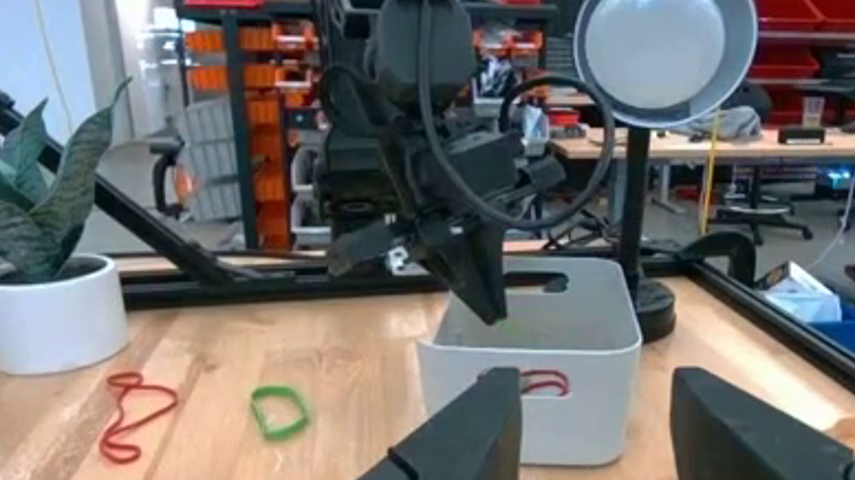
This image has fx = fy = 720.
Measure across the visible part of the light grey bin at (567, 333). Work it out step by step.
Real size ≈ 12.7 cm
Edge pixels: (419, 362), (637, 362)
Apparent size = 637 − 419 = 218 px
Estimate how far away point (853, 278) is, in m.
3.276
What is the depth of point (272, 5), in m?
2.416
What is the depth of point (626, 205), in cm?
74.3
